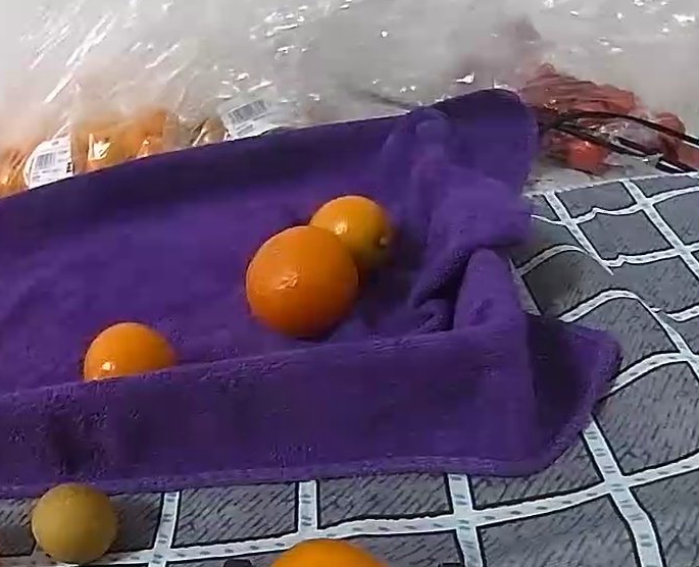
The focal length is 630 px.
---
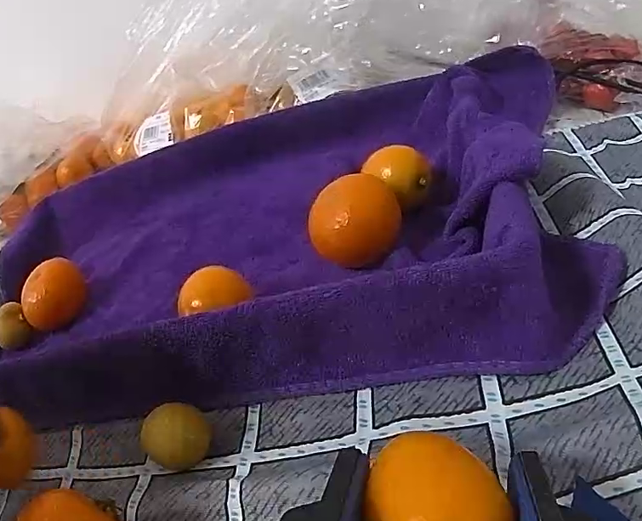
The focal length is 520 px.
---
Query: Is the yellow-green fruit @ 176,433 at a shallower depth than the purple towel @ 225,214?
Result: yes
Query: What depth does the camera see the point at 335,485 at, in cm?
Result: 9.8
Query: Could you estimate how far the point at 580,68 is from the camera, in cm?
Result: 31.0
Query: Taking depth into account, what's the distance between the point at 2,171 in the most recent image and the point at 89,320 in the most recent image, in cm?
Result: 27.7
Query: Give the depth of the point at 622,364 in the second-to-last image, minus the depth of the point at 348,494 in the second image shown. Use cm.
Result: 9.2
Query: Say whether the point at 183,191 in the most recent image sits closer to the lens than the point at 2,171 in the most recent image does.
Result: yes
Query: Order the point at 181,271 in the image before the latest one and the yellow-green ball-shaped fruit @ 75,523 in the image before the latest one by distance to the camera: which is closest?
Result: yellow-green ball-shaped fruit @ 75,523 in the image before the latest one
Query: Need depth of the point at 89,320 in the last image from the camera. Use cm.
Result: 26.9
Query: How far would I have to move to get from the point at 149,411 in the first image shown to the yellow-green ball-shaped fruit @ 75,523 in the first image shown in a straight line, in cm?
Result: 3.8
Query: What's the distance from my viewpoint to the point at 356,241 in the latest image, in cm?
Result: 21.1
